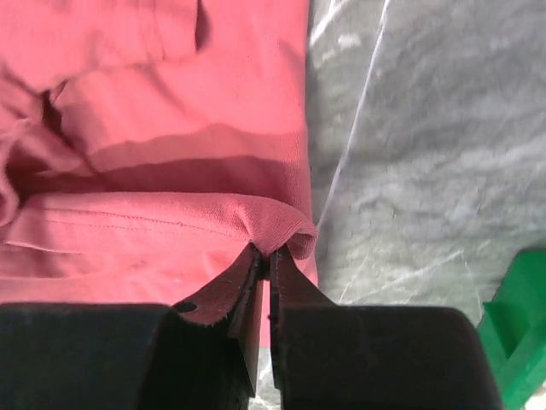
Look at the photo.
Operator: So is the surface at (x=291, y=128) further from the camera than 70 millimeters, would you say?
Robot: Yes
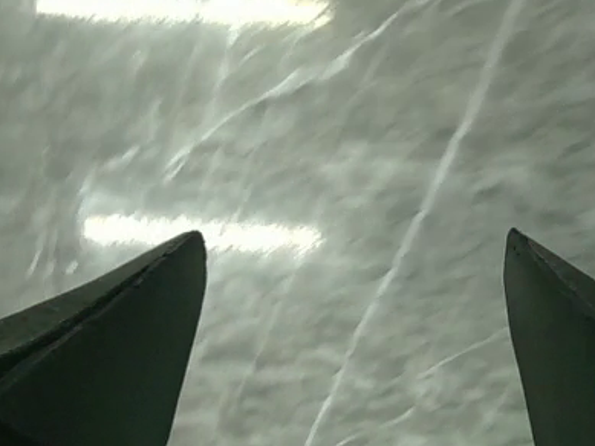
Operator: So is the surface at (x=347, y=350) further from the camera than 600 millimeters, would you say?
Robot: No
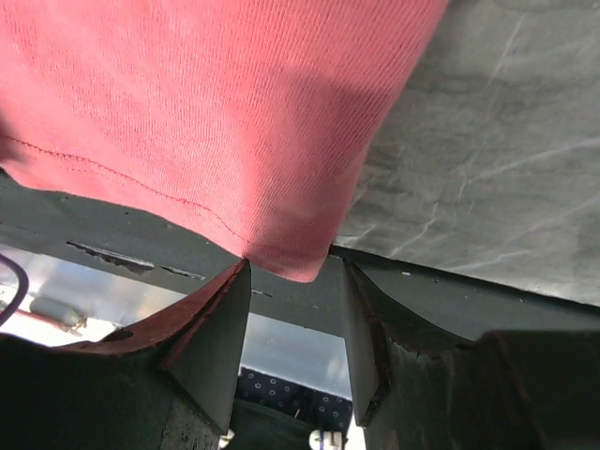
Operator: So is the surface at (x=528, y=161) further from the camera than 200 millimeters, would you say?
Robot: No
